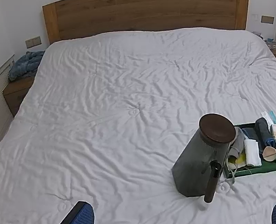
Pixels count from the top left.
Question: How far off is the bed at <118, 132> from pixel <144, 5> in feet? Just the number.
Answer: 4.2

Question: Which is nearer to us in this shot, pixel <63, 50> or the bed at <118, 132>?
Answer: bed at <118, 132>

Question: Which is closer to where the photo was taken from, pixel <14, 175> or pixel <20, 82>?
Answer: pixel <14, 175>

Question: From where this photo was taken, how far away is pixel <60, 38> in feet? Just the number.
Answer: 5.7

